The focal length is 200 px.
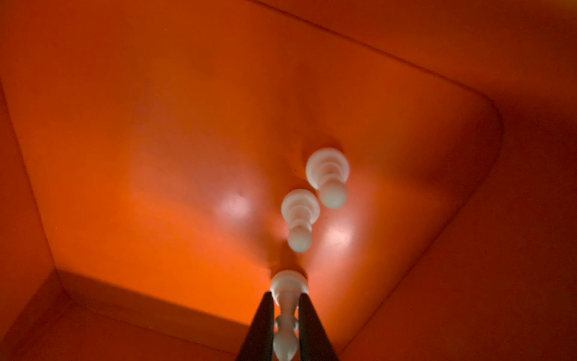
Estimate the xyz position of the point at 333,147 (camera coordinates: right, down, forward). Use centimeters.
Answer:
(1.8, -1.3, 7.6)

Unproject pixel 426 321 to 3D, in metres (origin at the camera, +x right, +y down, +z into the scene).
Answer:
(0.057, 0.051, 0.081)

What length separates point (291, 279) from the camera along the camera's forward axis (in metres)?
0.100

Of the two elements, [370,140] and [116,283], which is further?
[116,283]

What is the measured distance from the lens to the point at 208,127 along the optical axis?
77 millimetres

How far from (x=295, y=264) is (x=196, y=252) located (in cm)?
5.2

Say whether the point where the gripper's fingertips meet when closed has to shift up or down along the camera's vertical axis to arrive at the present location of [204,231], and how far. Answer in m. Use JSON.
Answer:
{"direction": "up", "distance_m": 0.030}

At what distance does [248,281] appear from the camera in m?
0.111

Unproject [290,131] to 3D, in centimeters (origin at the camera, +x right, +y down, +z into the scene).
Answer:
(0.2, -1.8, 7.5)

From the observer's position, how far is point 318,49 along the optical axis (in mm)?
63

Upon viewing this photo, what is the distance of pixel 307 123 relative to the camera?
73mm

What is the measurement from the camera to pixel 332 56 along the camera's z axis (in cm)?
6.4

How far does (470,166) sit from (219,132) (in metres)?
0.094

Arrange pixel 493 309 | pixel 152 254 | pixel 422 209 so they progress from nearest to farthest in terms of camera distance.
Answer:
pixel 493 309, pixel 422 209, pixel 152 254

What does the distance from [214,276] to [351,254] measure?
74 mm

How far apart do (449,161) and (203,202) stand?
9.9 cm

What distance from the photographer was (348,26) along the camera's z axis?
6.1 centimetres

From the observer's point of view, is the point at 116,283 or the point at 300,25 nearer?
the point at 300,25

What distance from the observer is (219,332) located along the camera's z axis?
135mm

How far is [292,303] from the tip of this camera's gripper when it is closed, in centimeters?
0.5

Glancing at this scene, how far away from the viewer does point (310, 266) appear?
0.102m

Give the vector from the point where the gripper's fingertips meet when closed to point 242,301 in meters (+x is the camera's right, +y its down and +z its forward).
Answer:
(-0.024, 0.013, 0.025)

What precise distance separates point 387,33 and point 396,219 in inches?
2.52

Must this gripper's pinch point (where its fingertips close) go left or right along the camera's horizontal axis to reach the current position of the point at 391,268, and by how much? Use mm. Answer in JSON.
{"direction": "right", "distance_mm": 53}

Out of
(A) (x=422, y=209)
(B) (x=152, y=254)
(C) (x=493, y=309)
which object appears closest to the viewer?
(C) (x=493, y=309)

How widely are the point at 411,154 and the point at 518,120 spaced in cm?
3.1

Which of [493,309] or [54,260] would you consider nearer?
[493,309]
